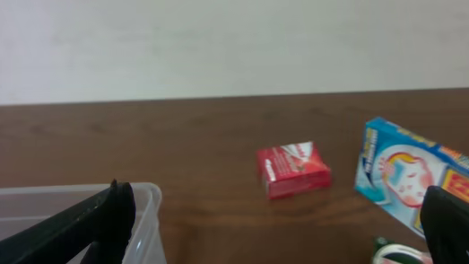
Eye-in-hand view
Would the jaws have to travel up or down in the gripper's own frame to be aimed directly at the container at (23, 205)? Down.
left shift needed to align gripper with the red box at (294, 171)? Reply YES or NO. NO.
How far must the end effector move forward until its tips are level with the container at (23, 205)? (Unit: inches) 5.3 inches.
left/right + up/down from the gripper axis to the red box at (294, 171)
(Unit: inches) 0.8 inches right, 6.5 inches down.
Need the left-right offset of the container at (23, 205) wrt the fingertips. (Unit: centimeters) 24.2 centimeters left.
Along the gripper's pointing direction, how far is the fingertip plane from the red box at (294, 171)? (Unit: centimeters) 23.0 centimeters.
